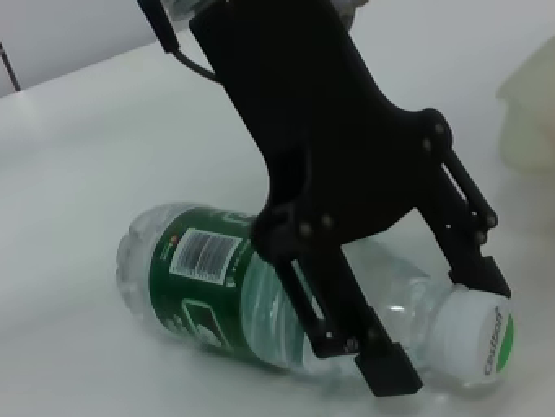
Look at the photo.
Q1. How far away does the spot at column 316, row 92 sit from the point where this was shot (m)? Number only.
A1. 0.319

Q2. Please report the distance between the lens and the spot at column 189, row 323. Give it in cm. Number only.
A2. 40.1

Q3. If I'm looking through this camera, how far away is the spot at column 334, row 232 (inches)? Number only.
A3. 12.6

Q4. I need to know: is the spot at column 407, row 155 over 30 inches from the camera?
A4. No.

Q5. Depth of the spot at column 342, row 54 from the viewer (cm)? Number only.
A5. 32.0

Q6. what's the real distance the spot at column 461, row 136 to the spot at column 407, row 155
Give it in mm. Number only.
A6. 247

